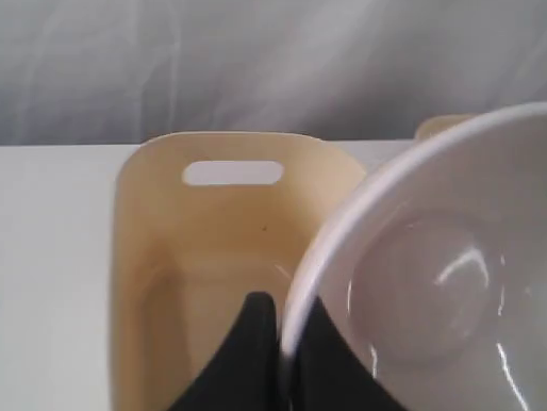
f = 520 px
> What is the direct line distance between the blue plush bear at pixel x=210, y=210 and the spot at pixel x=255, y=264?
Blue plush bear not found
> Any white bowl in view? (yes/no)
Yes
